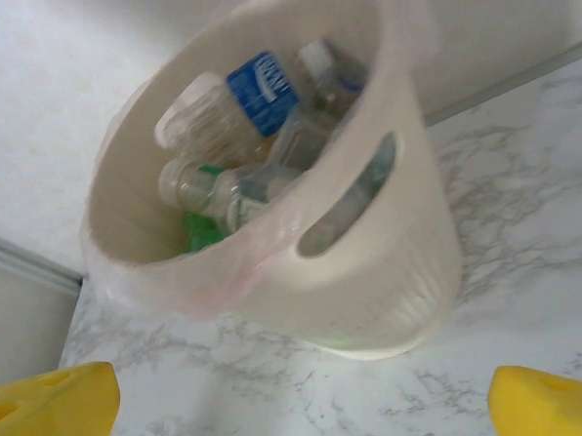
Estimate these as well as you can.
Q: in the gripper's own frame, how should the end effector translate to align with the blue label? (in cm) left: 3.5 cm and up: 4.8 cm
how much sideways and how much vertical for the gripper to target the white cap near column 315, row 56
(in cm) right: 0.9 cm and up: 7.7 cm
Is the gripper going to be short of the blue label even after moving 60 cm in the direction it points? no
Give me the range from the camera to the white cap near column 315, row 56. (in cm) 33.6 cm
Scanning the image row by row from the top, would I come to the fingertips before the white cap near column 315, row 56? no
